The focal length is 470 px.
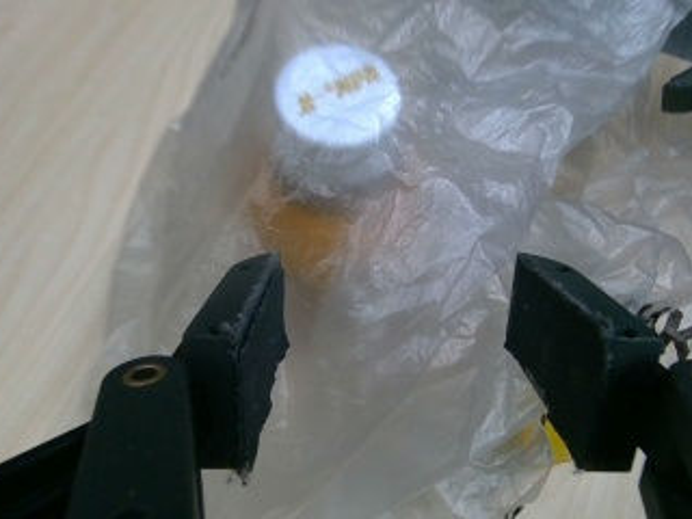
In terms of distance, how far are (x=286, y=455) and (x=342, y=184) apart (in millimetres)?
157

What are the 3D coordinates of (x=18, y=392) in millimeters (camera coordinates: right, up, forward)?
(-162, -66, 235)

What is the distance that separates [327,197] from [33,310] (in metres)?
0.21

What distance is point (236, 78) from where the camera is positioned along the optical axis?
1.017 ft

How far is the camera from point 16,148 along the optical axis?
28.7cm

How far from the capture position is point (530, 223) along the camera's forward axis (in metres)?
0.25

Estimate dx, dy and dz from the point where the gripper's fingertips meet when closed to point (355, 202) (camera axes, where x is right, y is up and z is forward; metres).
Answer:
(-0.010, 0.023, 0.011)

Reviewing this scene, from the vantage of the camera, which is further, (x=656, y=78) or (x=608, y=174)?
(x=656, y=78)

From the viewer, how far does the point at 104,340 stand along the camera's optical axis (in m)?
0.25

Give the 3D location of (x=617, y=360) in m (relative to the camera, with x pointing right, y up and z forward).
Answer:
(0.040, -0.015, 0.068)

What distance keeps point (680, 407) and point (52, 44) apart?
388 mm

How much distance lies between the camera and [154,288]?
257 mm

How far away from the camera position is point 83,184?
0.915 ft

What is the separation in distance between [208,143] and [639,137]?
279mm

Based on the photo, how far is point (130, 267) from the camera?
0.856 ft

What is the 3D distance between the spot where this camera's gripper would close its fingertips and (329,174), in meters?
0.03

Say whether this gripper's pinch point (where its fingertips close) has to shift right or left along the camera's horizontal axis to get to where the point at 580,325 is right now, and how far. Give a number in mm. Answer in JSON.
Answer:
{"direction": "right", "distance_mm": 26}

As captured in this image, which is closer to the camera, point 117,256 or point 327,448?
point 327,448

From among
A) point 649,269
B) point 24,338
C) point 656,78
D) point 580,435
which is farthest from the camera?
point 656,78

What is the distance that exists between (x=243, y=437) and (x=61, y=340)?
0.710 feet

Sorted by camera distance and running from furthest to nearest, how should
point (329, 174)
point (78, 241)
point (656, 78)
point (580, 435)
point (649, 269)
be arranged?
point (656, 78)
point (78, 241)
point (649, 269)
point (329, 174)
point (580, 435)

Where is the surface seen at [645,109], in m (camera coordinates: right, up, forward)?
(0.204, 0.102, 0.312)

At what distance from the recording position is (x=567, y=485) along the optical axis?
226 millimetres

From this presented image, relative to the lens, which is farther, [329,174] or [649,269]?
[649,269]

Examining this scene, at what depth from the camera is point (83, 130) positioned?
29.3cm

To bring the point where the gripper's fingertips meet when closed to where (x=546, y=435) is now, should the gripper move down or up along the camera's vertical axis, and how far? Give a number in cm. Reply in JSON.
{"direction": "down", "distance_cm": 6.7}

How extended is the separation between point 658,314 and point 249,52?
286mm
